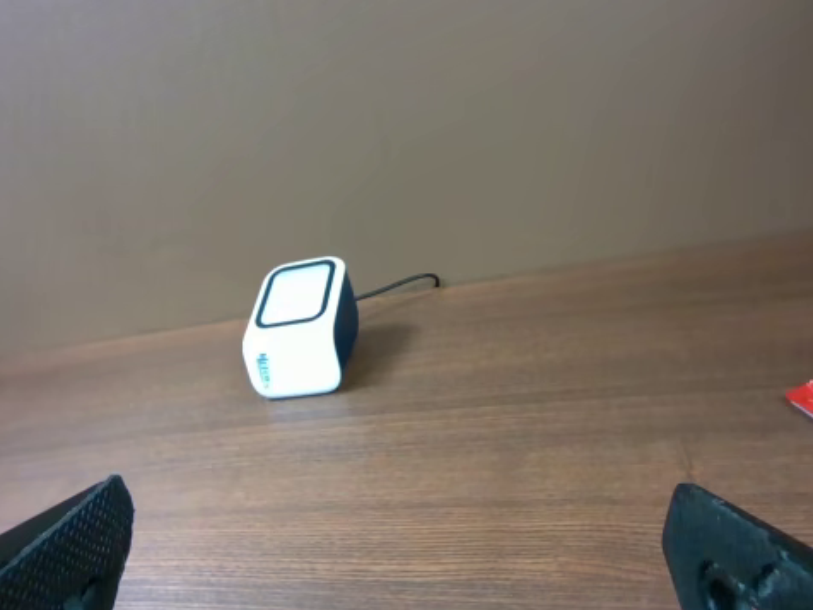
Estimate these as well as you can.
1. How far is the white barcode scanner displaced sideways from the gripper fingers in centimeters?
8.6 left
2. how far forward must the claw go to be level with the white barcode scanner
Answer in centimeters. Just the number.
36.5
